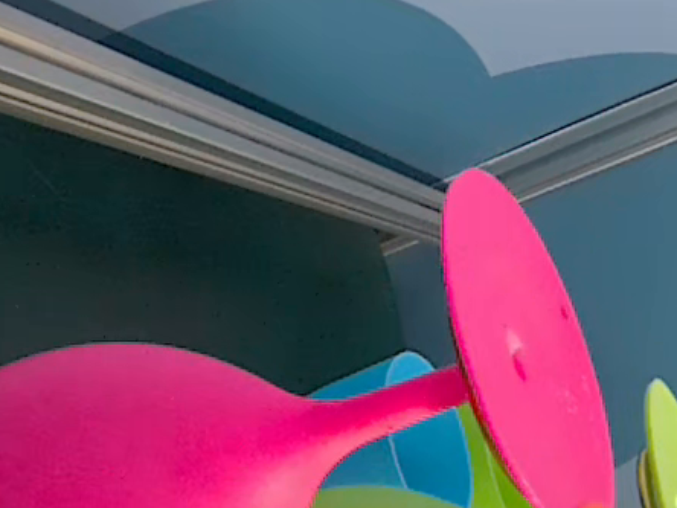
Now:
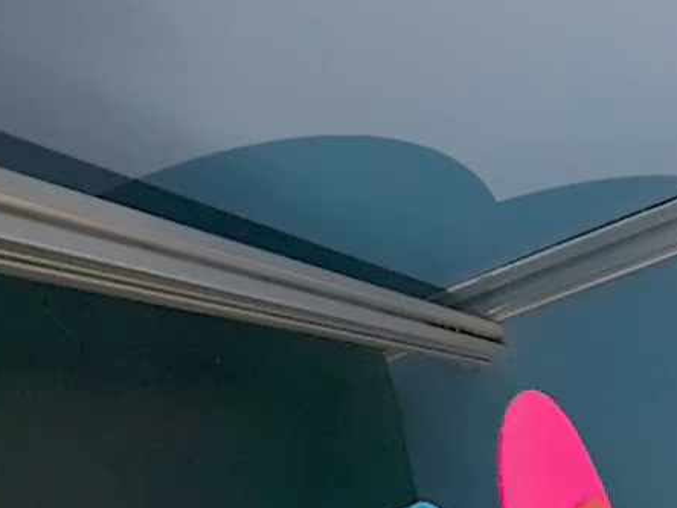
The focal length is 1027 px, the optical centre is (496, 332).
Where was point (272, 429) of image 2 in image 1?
[267, 302]
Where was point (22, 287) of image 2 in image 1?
[9, 137]
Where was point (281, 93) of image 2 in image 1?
out of view
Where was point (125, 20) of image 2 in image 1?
out of view
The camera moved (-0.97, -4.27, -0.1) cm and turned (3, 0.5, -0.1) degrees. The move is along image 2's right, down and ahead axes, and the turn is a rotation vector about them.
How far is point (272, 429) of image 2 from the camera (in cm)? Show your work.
Match in image 1: (267, 302)
Lens distortion: small, but non-square pixels can throw off triangulation
Depth ~ 69.4 cm
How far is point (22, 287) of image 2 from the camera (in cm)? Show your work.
Match in image 1: (9, 137)
Lens distortion: small, but non-square pixels can throw off triangulation
Depth ~ 51.6 cm
